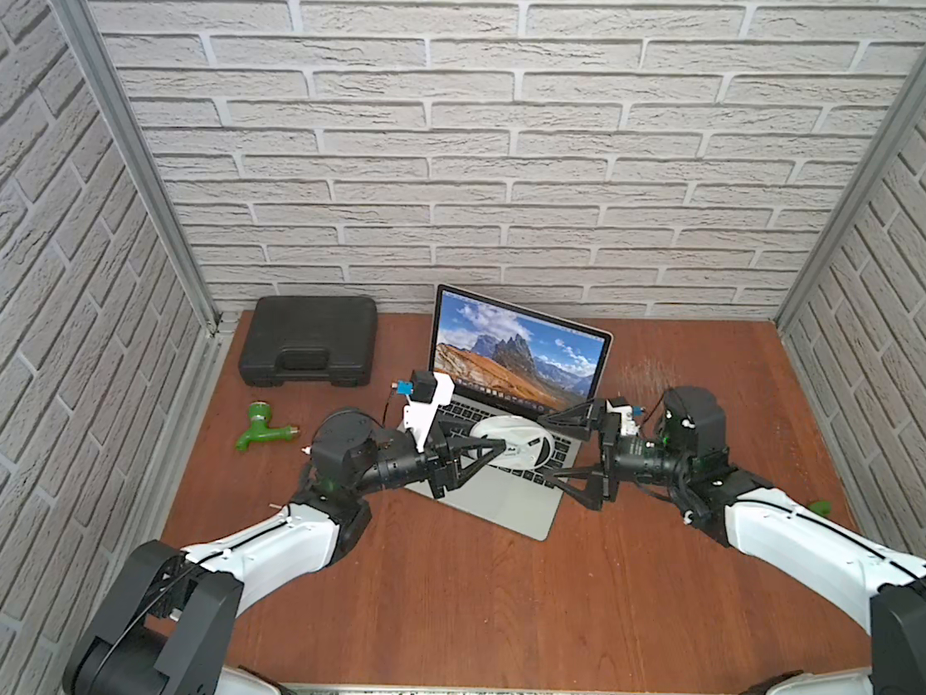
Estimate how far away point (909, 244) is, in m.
0.919
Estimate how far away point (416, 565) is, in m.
0.912
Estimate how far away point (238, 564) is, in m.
0.500
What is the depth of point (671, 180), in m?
1.030
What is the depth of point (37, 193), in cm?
76.0
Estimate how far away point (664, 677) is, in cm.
81.8
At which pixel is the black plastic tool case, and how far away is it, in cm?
(289, 333), 113.1 cm
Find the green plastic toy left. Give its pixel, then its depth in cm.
(260, 428), 103.5 cm
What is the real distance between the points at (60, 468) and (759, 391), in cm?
114.8
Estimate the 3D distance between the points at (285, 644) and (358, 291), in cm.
66.5
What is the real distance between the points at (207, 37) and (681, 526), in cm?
101.0
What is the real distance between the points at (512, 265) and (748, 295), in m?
0.489
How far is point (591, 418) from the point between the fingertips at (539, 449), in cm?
10.2
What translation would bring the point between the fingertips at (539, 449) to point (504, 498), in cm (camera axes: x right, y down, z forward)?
-3.6, 9.8, 16.5
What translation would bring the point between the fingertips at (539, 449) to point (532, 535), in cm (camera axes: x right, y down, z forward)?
0.4, 14.8, 13.0
